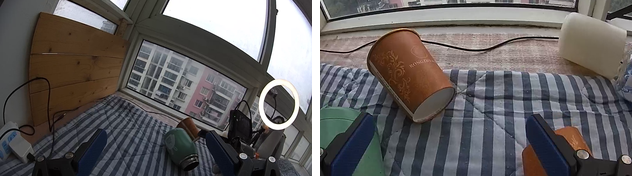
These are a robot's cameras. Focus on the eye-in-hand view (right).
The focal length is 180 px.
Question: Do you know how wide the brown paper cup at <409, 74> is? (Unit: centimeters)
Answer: around 5.8 cm

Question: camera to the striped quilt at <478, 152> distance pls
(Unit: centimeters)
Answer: around 15.3 cm

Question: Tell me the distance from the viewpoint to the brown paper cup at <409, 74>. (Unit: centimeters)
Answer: around 16.7 cm

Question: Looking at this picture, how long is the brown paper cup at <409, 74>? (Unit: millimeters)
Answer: around 101 mm

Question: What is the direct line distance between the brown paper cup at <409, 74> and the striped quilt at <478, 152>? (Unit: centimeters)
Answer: around 9.7 cm

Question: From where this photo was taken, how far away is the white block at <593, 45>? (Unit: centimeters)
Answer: around 18.0 cm

